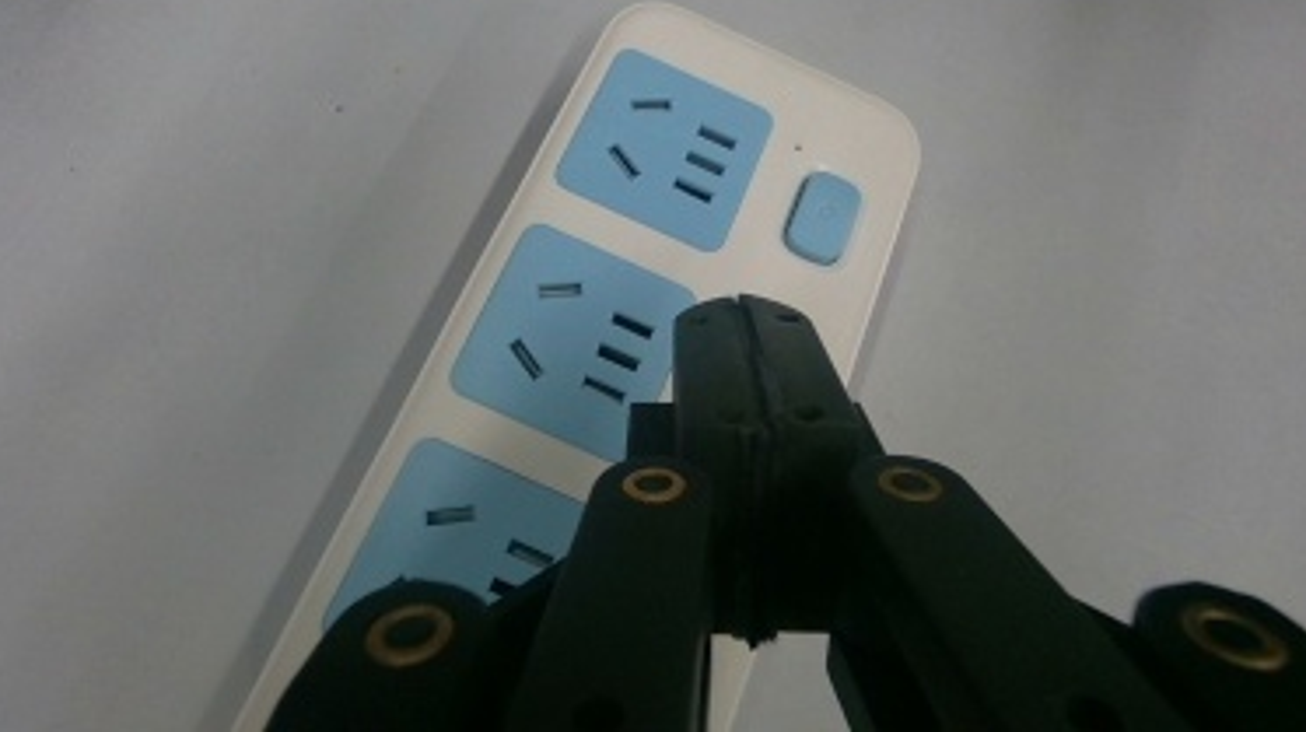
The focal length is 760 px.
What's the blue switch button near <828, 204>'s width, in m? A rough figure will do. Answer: 0.01 meters
